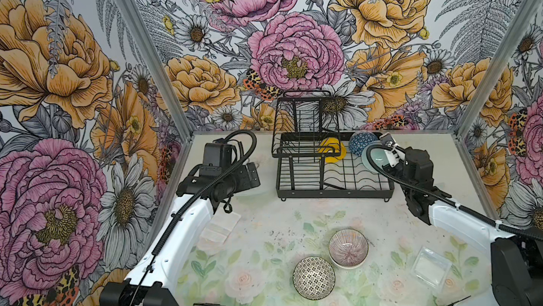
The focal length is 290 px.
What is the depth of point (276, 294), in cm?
82.7
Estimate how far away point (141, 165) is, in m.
0.95
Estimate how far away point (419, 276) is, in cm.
85.5
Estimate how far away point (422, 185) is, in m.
0.70
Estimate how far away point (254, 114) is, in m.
1.21
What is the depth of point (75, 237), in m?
0.69
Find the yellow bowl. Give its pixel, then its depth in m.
(331, 145), 0.838 m
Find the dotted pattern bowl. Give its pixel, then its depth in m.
(314, 278), 0.845 m
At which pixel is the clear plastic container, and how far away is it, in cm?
(430, 268), 87.4 cm
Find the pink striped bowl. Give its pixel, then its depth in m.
(349, 248), 0.877 m
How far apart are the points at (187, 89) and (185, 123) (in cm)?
16.5
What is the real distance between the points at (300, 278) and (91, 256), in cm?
54.6
